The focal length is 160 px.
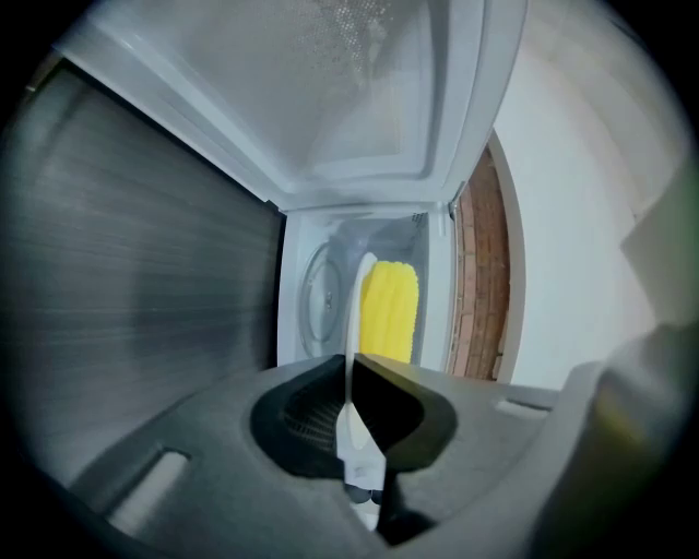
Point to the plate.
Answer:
(356, 311)

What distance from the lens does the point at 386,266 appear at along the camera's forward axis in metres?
0.144

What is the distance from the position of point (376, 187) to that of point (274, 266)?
0.615 ft

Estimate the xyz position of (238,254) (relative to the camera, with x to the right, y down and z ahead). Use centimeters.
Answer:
(-13.8, -2.9, 18.2)

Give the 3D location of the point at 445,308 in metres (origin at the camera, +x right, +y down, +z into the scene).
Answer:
(0.109, 0.035, 0.171)

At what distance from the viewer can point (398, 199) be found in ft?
0.590

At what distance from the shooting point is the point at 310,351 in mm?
264

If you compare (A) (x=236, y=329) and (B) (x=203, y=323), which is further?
(A) (x=236, y=329)

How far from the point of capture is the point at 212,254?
14.8 cm

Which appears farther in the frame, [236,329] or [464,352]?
[464,352]

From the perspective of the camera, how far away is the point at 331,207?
219mm

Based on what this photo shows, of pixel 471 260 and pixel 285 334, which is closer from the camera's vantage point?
pixel 285 334

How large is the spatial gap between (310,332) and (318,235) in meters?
0.167

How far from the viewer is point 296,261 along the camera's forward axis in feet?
0.776

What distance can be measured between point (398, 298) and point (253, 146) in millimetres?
191

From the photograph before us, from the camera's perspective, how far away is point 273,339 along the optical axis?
9.75 inches

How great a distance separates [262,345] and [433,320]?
240mm

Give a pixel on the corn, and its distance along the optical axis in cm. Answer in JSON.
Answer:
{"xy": [391, 311], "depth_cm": 13.5}

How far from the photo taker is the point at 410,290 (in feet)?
0.460

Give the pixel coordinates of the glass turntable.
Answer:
[315, 298]
